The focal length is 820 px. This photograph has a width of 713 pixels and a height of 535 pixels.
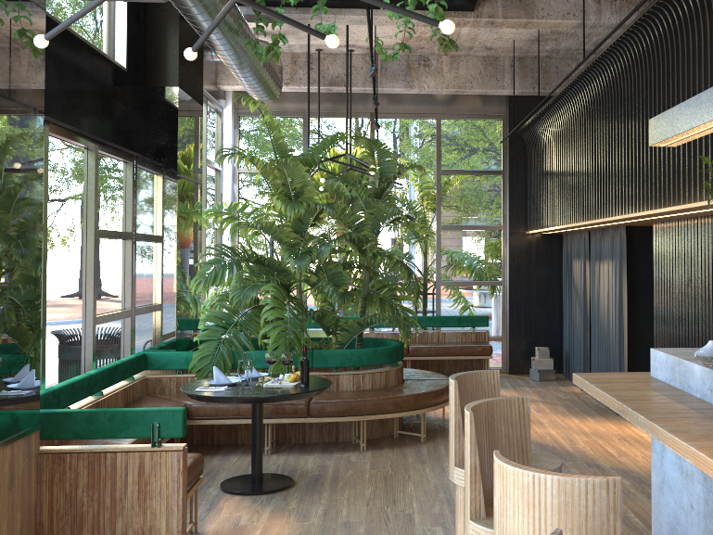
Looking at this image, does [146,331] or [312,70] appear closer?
[146,331]

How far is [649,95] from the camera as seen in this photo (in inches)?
242

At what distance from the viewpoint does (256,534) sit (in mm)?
5242

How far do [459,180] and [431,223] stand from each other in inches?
29.9

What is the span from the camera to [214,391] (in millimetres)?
6026

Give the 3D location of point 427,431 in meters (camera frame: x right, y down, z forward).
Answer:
(0.70, 1.59, 8.06)

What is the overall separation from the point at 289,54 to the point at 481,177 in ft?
10.6

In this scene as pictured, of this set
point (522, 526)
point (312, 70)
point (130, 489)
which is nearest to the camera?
point (522, 526)

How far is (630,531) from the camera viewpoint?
499 cm

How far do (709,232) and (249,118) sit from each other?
7498mm

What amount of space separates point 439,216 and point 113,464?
25.4 feet

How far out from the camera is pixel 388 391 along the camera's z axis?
7578 millimetres

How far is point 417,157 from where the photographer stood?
12.0m

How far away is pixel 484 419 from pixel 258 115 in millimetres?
9316

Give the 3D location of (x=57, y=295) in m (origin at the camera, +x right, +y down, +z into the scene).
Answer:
(-2.13, 0.19, 6.27)

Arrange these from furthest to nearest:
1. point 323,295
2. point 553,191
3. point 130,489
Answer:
point 553,191
point 323,295
point 130,489

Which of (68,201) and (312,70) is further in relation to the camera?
(312,70)

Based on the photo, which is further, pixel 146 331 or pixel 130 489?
pixel 146 331

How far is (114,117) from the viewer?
22.9 ft

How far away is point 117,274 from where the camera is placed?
7574 millimetres

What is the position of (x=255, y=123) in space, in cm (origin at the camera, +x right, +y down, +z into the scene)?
(-144, -208, 1206)

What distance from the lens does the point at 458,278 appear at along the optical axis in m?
12.0

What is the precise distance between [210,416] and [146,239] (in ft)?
5.84
